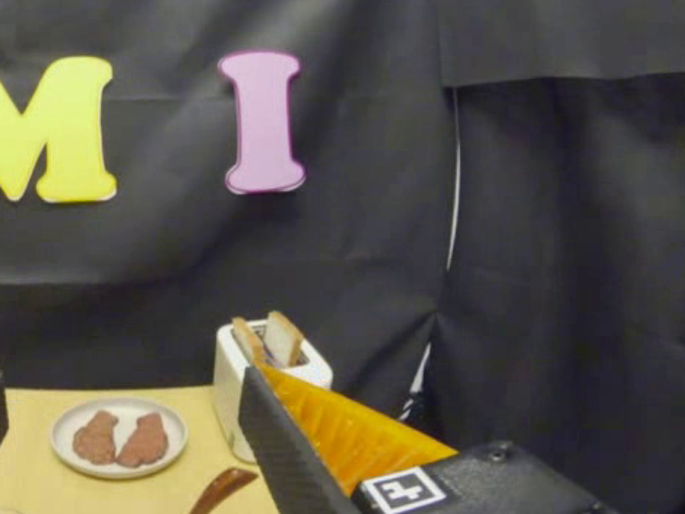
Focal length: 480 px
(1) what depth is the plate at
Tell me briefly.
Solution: Looks like 597 millimeters.
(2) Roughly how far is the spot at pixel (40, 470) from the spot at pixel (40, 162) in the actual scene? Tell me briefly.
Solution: About 604 millimeters.
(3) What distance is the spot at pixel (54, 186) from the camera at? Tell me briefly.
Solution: 713 millimeters, roughly.
